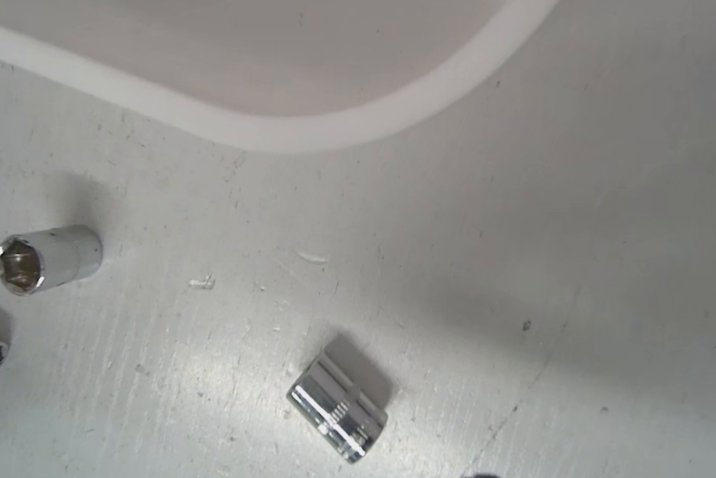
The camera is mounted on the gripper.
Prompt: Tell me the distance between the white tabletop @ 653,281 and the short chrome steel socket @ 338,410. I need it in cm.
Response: approximately 9.0 cm

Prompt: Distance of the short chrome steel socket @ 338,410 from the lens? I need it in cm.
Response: approximately 15.1 cm

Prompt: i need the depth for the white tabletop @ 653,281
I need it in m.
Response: approximately 0.133 m

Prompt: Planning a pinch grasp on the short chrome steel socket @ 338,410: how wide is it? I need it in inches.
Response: approximately 0.7 in

